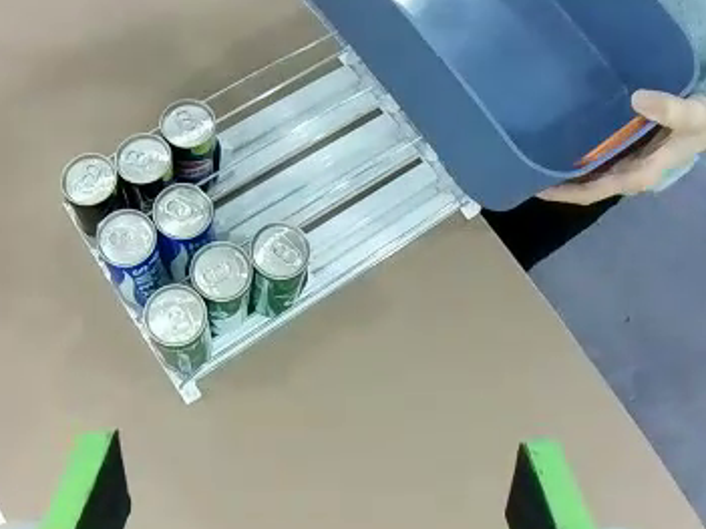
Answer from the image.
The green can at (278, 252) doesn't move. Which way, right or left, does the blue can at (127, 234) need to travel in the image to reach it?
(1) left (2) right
(2) right
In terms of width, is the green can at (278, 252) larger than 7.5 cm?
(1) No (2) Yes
(1) No
